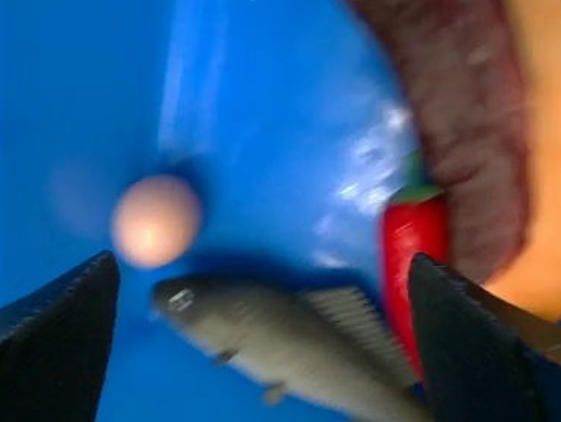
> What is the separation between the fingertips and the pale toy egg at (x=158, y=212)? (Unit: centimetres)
About 18.3 centimetres
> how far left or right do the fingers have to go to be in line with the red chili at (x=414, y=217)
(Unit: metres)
Right: 0.070 metres
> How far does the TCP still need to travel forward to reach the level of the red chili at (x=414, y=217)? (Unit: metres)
About 0.078 metres
